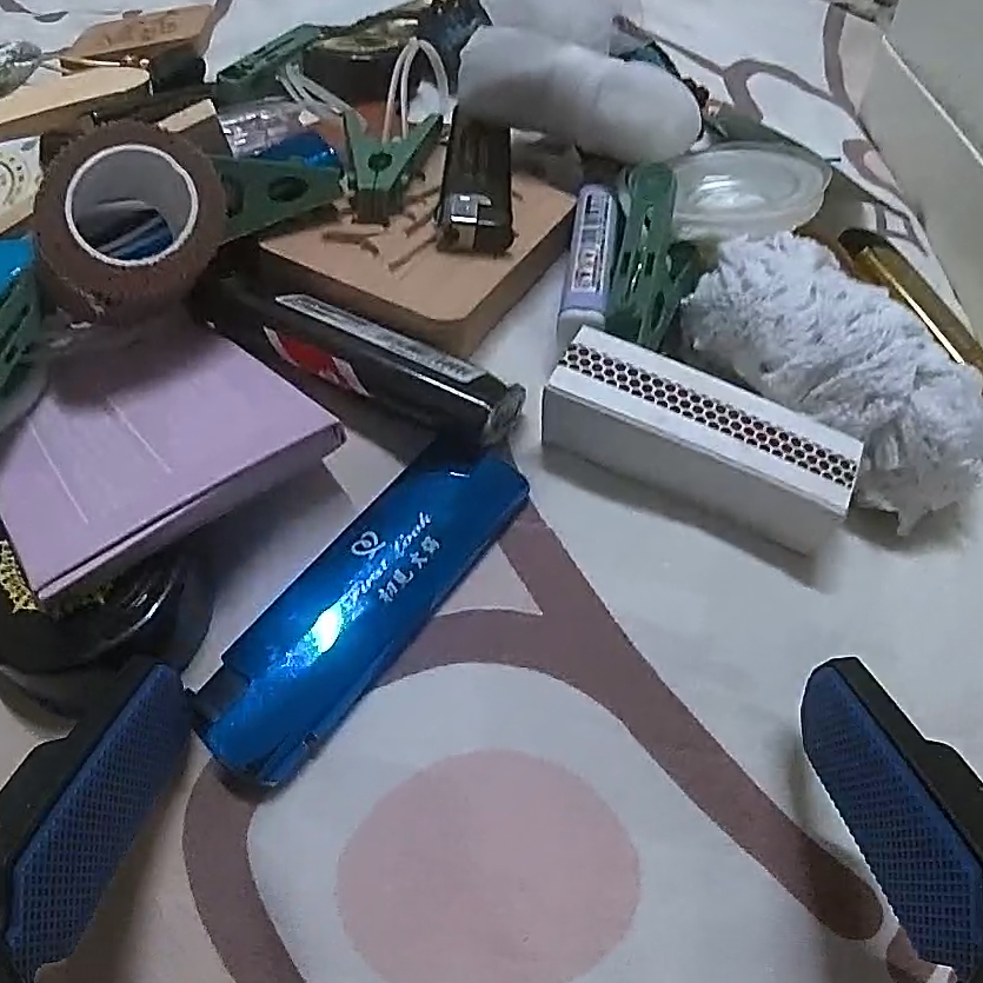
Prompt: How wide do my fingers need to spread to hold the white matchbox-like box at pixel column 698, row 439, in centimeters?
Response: 2.5

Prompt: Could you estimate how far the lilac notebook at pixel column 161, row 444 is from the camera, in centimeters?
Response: 12.5

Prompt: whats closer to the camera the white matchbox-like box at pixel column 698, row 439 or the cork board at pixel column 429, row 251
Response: white matchbox-like box

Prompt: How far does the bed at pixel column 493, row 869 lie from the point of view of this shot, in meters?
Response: 0.099

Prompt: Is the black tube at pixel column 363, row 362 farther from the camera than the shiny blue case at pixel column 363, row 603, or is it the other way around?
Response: black tube

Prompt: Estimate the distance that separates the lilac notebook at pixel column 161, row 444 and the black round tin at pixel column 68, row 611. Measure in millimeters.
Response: 36

